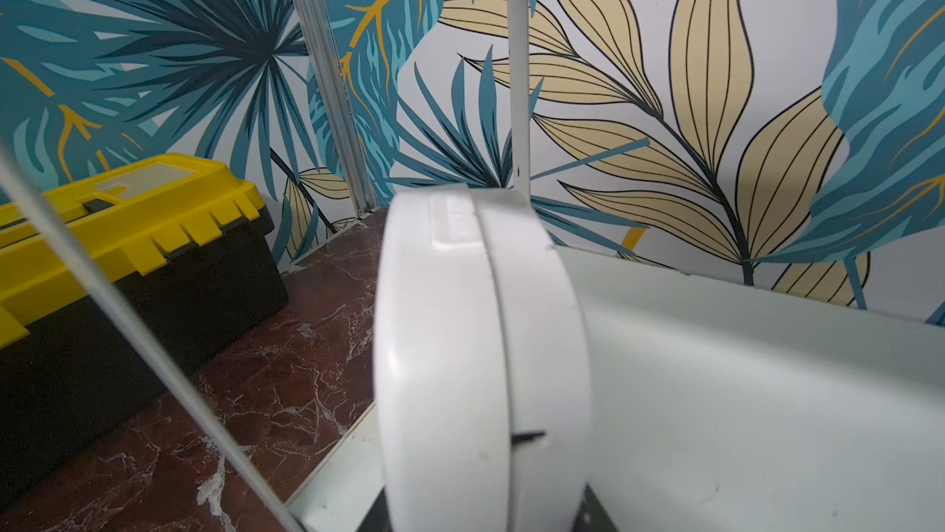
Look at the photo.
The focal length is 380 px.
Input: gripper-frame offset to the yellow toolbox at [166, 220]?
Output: left: 31.3 centimeters, down: 2.6 centimeters and forward: 28.9 centimeters
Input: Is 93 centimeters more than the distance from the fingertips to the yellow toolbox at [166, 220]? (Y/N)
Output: Y
